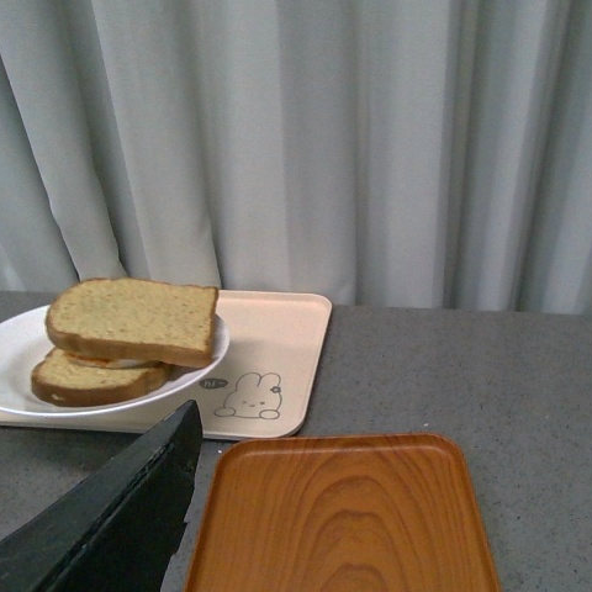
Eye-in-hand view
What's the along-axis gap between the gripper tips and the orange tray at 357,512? 18.5 cm
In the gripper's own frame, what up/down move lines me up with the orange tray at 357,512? down 28.0 cm
